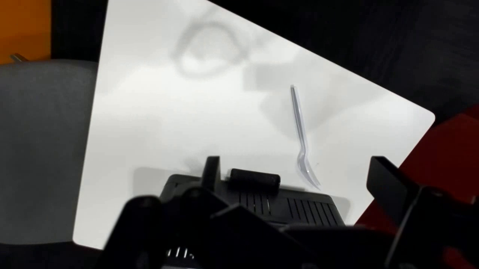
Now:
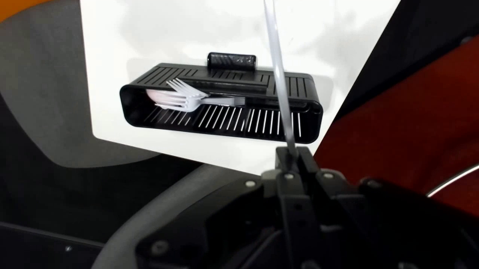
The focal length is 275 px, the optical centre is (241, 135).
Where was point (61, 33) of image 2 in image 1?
[32, 98]
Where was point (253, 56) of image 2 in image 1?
[277, 176]
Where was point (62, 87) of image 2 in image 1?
[21, 154]
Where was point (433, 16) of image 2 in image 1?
hidden
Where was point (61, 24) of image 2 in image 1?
[34, 89]
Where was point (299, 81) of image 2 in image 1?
[325, 208]
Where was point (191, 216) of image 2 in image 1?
on the gripper
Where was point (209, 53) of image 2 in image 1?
[232, 170]
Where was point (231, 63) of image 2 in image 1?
[253, 180]
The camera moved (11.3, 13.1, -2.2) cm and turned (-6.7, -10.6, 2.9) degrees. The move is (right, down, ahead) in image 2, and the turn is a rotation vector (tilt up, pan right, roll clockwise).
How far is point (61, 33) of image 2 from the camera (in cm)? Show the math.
Match in image 1: (32, 98)
Lens distortion: small
With the camera's turn undone = (32, 98) rotated by (6.7, 10.6, -2.9) degrees = (98, 79)
Parallax in y = 79 − 33 = 46 px
Pixels from centre = 79 − 135 = -56 px
Depth = (focal length × move down − pixels from centre × move ahead) / parallax = (275 × 13.1 − (-56) × (-2.2)) / 46 = (3602.5 − 123.2) / 46 = 3479.3 / 46 = 75.6 cm
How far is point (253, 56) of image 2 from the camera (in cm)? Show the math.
Match in image 1: (277, 176)
Lens distortion: small
With the camera's turn undone = (277, 176) rotated by (6.7, 10.6, -2.9) degrees = (331, 141)
Parallax in y = 141 − 56 = 85 px
Pixels from centre = 141 − 135 = 6 px
Depth = (focal length × move down − pixels from centre × move ahead) / parallax = (275 × 13.1 − 6 × (-2.2)) / 85 = (3602.5 − (-13.2)) / 85 = 3615.7 / 85 = 42.5 cm
